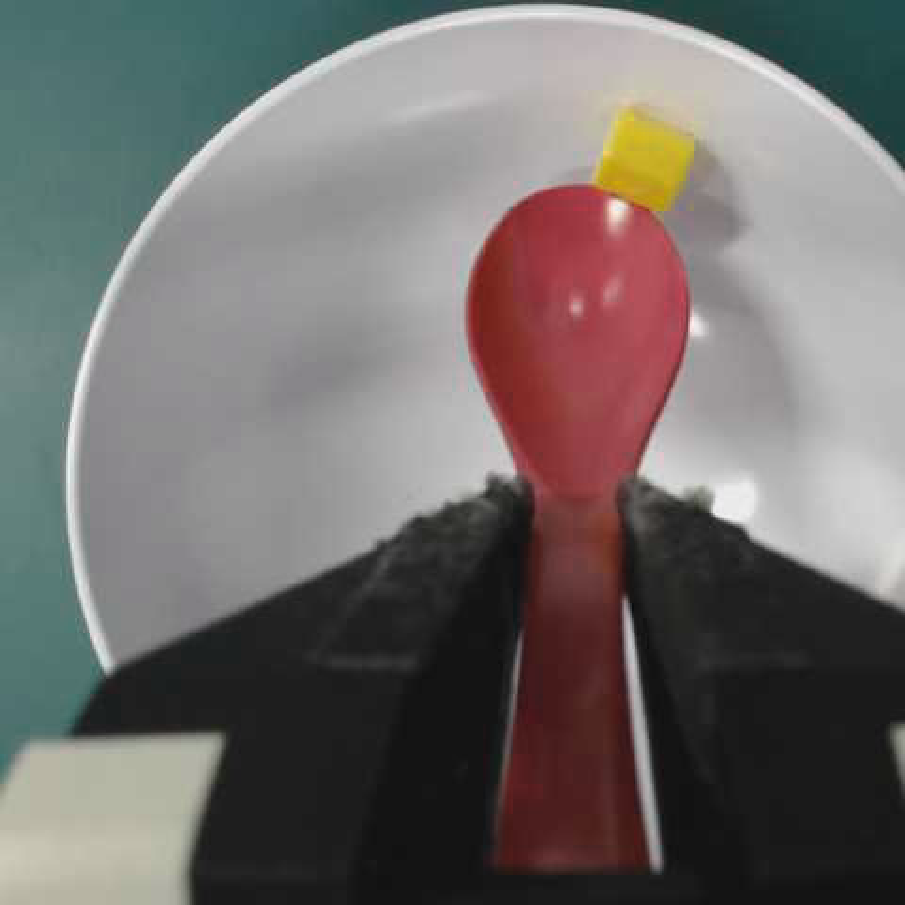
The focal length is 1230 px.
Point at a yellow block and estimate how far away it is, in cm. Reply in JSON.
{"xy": [641, 155], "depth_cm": 23.2}
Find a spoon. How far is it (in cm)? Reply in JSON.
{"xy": [577, 370], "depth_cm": 17.9}
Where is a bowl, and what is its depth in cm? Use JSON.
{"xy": [263, 359], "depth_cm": 24.3}
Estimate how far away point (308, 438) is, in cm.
25.5
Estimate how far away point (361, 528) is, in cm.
26.2
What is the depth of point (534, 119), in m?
0.24
